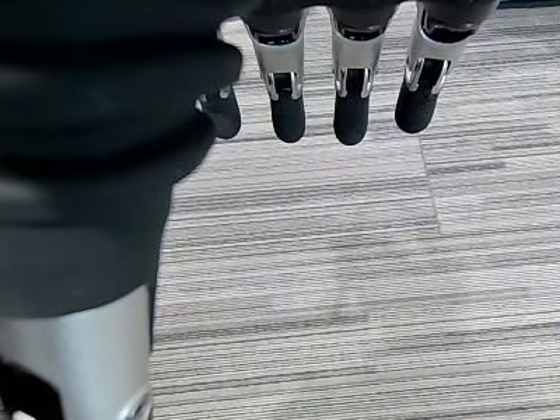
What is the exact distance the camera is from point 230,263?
2.124 feet

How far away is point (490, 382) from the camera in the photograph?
0.542 m

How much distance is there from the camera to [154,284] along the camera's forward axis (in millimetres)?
80

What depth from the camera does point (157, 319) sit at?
2.046 feet

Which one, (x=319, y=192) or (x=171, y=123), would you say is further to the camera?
(x=319, y=192)

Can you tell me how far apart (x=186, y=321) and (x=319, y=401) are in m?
0.213

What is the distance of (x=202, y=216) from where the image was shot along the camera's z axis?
685 mm

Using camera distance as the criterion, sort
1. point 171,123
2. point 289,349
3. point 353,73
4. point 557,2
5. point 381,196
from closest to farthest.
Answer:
point 171,123 → point 353,73 → point 289,349 → point 381,196 → point 557,2

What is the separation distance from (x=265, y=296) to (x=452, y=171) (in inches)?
13.80

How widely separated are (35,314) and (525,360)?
62.8 cm

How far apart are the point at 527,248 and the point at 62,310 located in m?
0.673

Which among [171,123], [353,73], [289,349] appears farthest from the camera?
[289,349]

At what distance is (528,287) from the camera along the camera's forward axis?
58.8 centimetres

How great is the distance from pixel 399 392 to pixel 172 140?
1.879 ft

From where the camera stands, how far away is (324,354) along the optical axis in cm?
58.0

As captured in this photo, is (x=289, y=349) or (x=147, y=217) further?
(x=289, y=349)

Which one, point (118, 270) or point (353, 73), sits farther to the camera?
point (353, 73)

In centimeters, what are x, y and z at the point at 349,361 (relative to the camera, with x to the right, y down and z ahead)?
(9.4, 20.5, 57.3)

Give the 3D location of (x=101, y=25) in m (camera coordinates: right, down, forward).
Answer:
(-0.019, -0.020, 0.050)

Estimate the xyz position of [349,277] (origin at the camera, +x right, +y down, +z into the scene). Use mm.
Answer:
(101, 98, 620)

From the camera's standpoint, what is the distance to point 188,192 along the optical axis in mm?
704

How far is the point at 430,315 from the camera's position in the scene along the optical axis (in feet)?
1.919

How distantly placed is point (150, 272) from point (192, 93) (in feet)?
0.101
